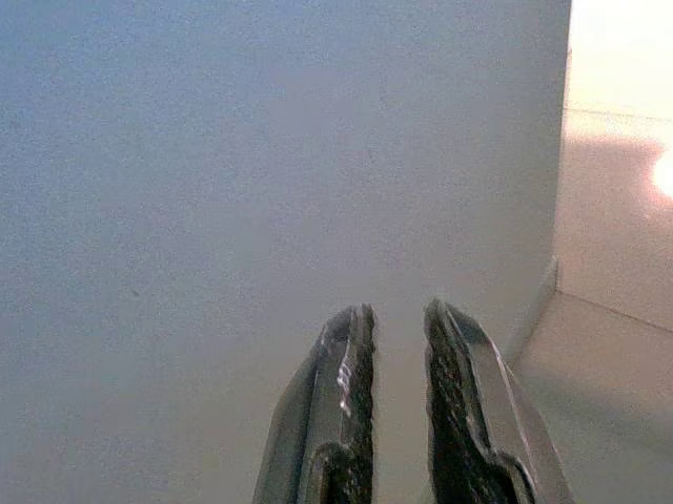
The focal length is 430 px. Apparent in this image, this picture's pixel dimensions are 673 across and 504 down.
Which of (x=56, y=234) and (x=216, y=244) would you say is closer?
(x=56, y=234)

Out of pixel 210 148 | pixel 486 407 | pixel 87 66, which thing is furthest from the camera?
pixel 210 148

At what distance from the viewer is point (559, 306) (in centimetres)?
99.1

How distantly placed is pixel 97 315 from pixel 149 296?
2.7 cm

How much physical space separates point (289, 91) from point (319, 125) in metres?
0.034

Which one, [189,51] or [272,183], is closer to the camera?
[189,51]

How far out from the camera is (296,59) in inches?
10.11

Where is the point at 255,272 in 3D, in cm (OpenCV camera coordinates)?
(-5.7, 1.6, 28.0)

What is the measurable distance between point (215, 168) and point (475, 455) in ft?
0.689

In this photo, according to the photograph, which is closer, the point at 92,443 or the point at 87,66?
the point at 87,66

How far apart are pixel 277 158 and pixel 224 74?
5.9cm

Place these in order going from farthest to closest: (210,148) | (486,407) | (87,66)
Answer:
(210,148), (87,66), (486,407)

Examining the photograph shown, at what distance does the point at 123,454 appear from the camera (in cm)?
24.9

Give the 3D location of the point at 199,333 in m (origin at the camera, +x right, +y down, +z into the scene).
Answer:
(-0.088, 0.052, 0.262)

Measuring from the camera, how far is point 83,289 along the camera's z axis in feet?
0.679

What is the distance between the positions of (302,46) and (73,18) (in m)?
0.124

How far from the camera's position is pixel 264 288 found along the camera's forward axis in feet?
0.950

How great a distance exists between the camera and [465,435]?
2.69 inches

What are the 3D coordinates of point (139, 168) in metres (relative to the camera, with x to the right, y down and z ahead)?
(-0.099, -0.039, 0.208)

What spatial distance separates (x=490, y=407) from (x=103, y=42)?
0.667 ft

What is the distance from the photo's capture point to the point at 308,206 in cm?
30.0

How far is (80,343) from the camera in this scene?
214 millimetres

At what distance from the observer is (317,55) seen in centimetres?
26.8
